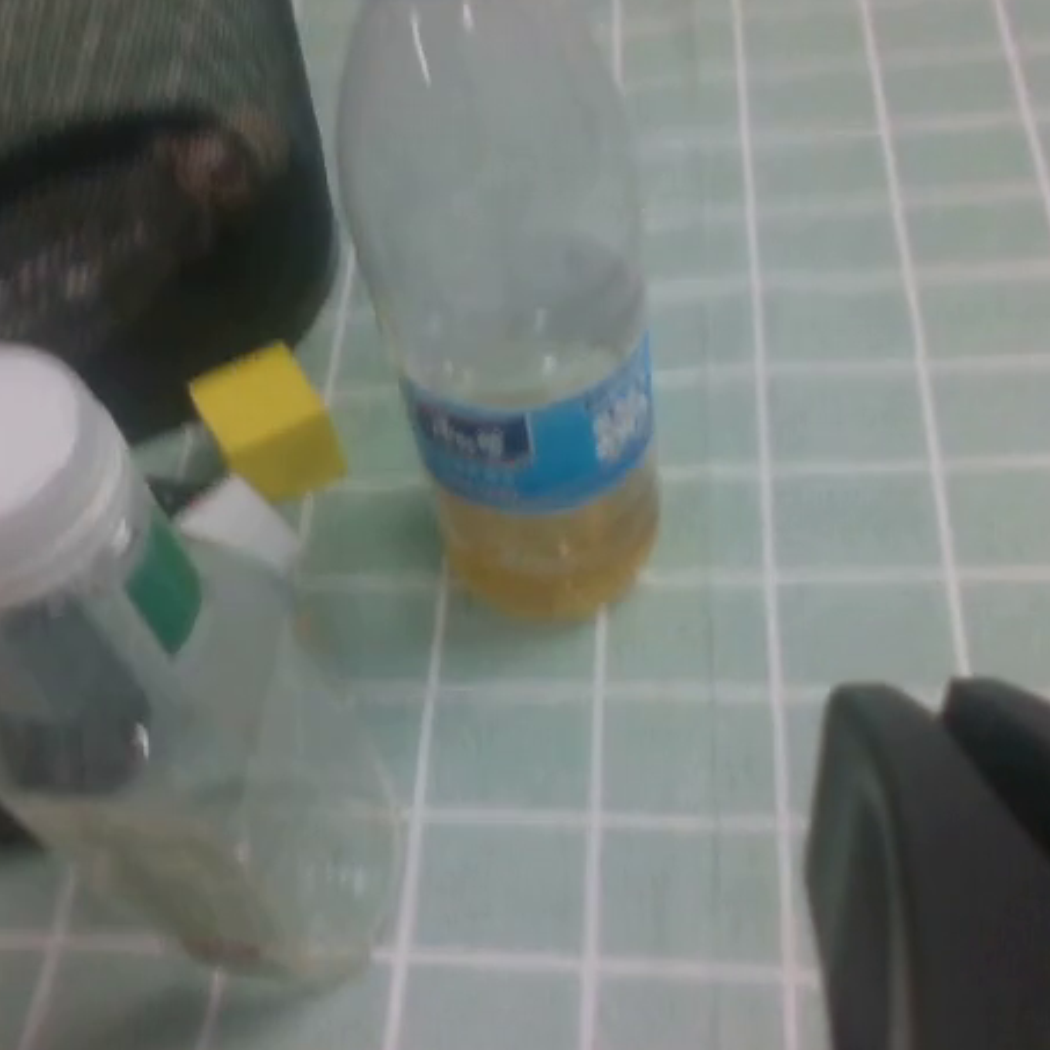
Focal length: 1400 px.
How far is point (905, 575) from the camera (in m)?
0.334
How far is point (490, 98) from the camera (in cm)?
22.4
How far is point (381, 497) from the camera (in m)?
0.372
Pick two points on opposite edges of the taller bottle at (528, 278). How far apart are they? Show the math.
Actual size ≈ 5.1 cm
Opposite edges: (373, 291), (641, 270)
Size in the image = √((641 − 373)² + (291 − 270)²) = 269 px
